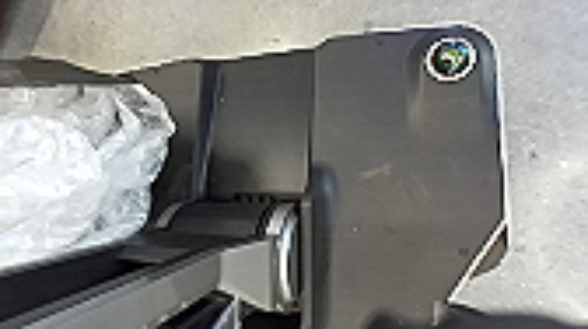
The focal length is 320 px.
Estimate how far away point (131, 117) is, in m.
0.343
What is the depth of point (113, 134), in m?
0.321
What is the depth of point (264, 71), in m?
0.497
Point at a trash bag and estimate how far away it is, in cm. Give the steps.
Pixel: (85, 134)
Endpoints: (87, 89), (87, 246)
Size in pixels = 246 − 89 = 157 px
Real size ≈ 15.2 cm
Depth = focal length × real size / size in pixels = 320 × 15.2 / 157 = 31.0 cm
